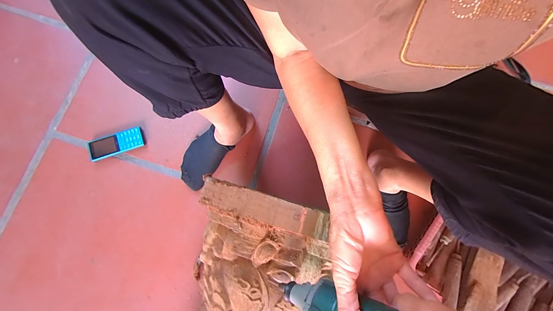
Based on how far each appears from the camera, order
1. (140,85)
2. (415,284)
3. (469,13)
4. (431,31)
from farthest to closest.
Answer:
(140,85), (415,284), (431,31), (469,13)

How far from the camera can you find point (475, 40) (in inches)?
6.55

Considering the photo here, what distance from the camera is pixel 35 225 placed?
52.1 cm

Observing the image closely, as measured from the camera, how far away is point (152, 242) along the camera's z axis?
544 mm

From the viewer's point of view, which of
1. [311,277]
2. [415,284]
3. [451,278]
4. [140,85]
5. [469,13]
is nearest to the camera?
[469,13]

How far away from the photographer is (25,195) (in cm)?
54.5

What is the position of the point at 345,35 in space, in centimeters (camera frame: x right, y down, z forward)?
(6.4, -11.1, 21.7)

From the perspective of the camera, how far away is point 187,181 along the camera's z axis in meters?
0.551

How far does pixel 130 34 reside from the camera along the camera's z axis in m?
0.191

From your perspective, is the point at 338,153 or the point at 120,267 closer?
the point at 338,153

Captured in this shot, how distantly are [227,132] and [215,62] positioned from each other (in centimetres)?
24.5

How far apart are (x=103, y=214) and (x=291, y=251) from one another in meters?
0.475

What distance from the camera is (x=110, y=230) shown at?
548 millimetres

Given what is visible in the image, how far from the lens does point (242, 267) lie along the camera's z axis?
35.4 cm

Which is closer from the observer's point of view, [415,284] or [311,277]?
[415,284]

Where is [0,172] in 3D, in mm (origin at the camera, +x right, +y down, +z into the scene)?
(-671, 40, 569)

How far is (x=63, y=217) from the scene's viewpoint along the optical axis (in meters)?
0.534

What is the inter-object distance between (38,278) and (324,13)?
74.5cm

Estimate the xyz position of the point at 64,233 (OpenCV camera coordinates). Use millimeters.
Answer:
(-480, 176, 530)

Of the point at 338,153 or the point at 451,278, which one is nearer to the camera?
the point at 338,153

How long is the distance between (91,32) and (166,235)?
0.468 metres

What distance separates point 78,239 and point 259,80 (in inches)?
21.81

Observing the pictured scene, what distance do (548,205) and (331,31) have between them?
0.247 m
